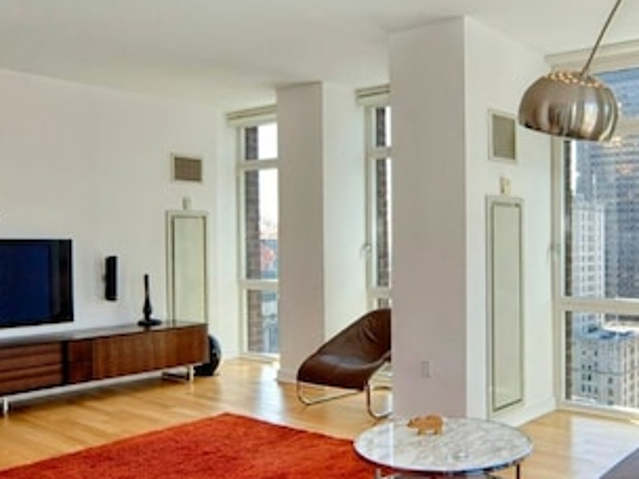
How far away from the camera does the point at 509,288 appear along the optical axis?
4937mm

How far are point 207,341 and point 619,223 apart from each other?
3895mm

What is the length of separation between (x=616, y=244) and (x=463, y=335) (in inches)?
58.4

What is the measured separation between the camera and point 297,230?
6.79m

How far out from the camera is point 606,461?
3.92 metres

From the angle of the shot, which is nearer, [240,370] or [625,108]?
[625,108]

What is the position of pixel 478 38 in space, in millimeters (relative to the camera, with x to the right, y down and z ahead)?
(1036, -1289, 4761)

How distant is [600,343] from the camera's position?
5143mm

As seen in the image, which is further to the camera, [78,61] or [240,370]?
[240,370]

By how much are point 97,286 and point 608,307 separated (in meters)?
4.39

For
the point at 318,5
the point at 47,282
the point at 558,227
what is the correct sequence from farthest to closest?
the point at 47,282 → the point at 558,227 → the point at 318,5

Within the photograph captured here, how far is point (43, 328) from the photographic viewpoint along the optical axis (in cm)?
643

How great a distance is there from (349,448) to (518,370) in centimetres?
138

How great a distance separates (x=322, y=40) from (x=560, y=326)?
272 centimetres

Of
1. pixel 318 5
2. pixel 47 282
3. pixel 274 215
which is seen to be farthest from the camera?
pixel 274 215

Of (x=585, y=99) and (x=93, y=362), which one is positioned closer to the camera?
(x=585, y=99)

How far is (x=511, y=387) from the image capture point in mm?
4893

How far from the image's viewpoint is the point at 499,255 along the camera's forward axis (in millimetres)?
4835

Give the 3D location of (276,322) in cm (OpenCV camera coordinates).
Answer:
(-43, 89, 779)

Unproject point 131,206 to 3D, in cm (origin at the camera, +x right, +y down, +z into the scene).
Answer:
(-166, -27, 707)

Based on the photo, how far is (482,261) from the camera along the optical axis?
4.69 m

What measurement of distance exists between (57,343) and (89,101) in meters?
2.16

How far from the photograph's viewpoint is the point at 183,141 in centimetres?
755
